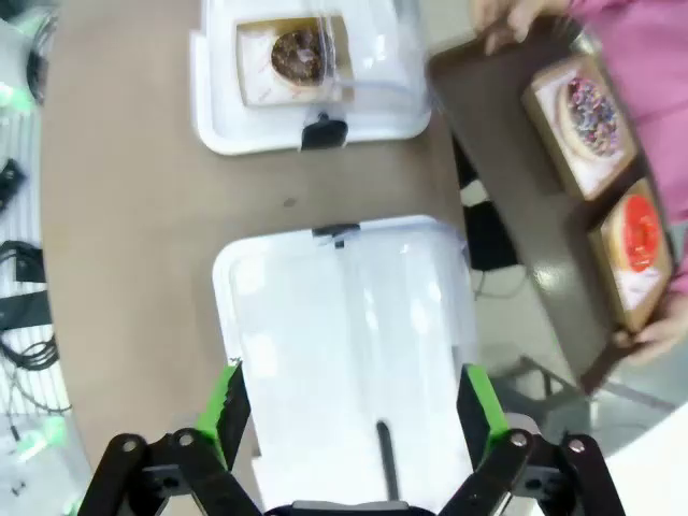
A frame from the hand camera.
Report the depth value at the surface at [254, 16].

~46 centimetres

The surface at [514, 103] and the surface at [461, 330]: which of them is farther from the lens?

The surface at [461, 330]

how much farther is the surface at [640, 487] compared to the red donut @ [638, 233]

~34 centimetres

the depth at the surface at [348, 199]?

~50 centimetres

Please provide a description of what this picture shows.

An open gripper with black and green fingers is positioned above a brown table with two white containers with clear lids, while a person in pink at the right holds a dark tray carrying two boxed donuts.

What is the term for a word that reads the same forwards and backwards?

A palindrome

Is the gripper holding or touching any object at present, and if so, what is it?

The gripper's jaws are open and do not appear to be holding anything.

